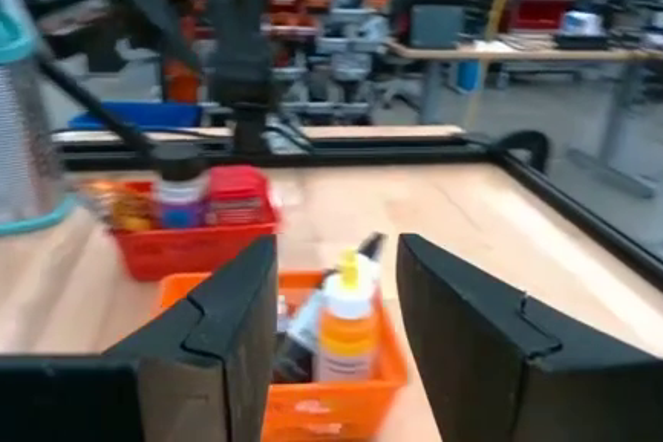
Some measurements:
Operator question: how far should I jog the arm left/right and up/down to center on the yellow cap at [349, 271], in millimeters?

right by 24 mm and down by 98 mm

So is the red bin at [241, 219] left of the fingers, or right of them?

left

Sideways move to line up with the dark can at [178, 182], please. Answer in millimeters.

left by 109 mm

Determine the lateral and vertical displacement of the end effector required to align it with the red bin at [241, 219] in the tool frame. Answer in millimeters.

left by 54 mm and down by 142 mm

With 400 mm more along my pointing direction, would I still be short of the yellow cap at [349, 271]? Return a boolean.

false

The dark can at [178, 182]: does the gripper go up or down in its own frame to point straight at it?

down

